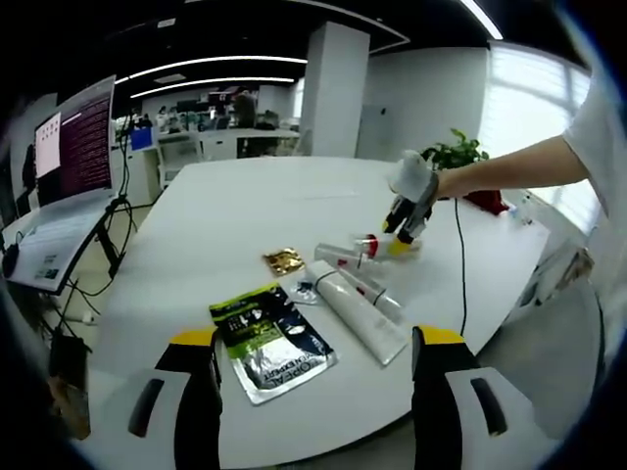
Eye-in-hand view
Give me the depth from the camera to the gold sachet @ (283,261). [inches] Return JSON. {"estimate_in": 14.7}
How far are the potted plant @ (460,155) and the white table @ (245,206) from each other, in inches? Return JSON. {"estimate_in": 39.0}
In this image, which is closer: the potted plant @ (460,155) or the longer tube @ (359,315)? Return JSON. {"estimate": "longer tube"}
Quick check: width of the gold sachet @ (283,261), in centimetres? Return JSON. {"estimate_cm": 6.3}
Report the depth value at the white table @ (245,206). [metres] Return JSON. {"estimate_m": 0.551}
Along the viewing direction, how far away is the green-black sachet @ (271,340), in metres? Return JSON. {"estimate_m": 0.236}
